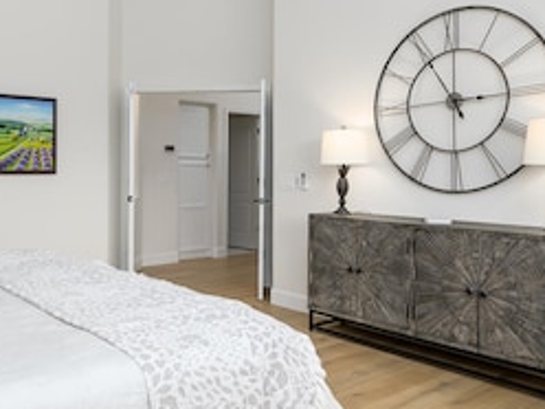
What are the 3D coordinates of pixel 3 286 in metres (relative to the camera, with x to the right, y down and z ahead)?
(-1.02, 0.31, 2.08)

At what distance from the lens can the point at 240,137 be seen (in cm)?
868

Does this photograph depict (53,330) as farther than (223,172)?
No

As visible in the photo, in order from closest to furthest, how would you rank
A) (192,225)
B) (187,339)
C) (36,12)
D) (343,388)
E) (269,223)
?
(187,339) < (343,388) < (36,12) < (269,223) < (192,225)

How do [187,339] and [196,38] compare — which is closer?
[187,339]

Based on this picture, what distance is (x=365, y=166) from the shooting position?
14.7ft

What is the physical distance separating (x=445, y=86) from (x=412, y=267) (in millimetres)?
1221

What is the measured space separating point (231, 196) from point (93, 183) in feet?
11.7

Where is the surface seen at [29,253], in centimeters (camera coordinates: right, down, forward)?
(-122, 24, 275)

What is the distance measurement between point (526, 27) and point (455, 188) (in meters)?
1.03

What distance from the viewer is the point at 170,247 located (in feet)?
23.1

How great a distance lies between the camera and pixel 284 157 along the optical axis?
197 inches

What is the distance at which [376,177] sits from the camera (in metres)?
4.42

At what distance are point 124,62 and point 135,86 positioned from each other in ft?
1.40

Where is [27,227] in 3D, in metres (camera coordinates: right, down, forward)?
(-2.00, 0.18, 4.47)

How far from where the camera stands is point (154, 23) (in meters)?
5.55

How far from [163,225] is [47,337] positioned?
5.52m

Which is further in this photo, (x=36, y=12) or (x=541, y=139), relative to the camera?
(x=36, y=12)

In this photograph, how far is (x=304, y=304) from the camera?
491cm

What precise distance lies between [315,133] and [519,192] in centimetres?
157

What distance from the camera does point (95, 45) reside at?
490 cm

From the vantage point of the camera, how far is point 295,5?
4832 mm

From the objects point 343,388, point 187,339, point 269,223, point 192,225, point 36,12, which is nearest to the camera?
point 187,339
